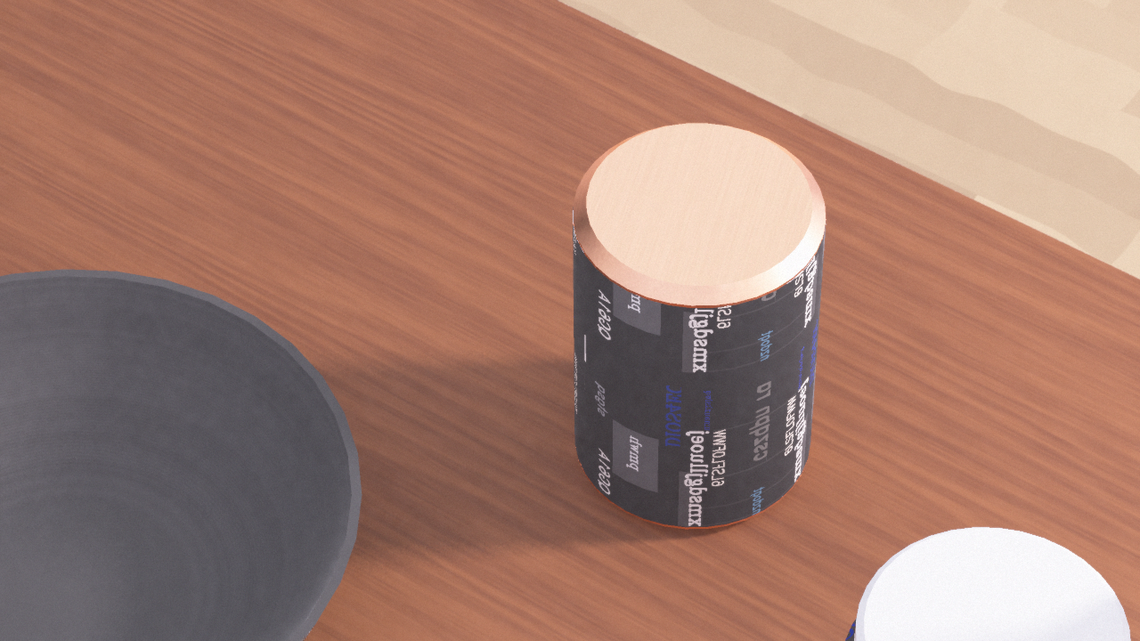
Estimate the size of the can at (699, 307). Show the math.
Physical size ≈ 12.6 cm
Opposite edges: (699, 124), (699, 528)
Apparent size = 528 - 124 = 404 px
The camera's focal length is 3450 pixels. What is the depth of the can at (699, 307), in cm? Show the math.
Distance from the camera = focal length × physical size / apparent size = 3450 × 12.6 / 404 = 107.6 cm
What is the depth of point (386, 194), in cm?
116.1
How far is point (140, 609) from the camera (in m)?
1.04
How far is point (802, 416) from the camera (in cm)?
104.9
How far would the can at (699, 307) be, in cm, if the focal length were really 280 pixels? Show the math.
Distance from the camera = focal length × physical size / apparent size = 280 × 12.6 / 404 = 8.7 cm
